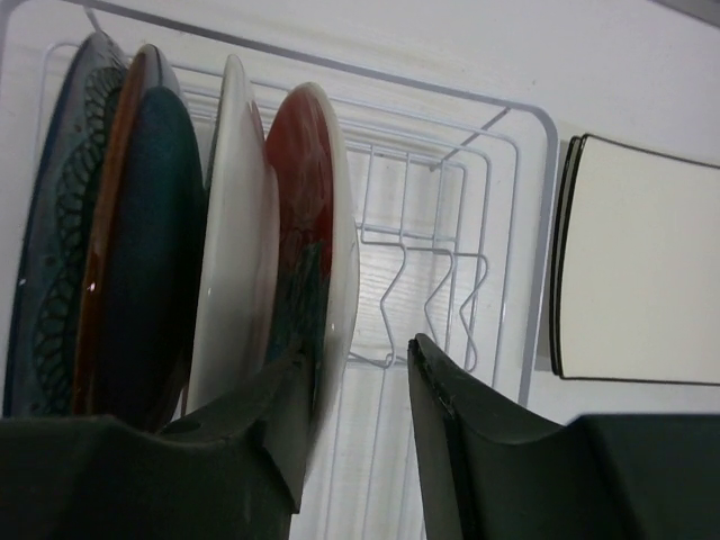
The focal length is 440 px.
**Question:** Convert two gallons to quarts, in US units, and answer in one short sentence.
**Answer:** Two US gallons equal eight quarts.

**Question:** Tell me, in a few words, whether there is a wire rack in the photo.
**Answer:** Yes, there is.

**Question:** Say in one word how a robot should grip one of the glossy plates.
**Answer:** Gently

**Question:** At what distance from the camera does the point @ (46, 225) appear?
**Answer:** 4.5 in

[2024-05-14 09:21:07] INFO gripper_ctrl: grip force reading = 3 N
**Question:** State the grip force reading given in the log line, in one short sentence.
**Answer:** The grip force reading is 3 N.

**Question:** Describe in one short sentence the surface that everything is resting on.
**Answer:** Everything is resting on a plain, whitish surface.

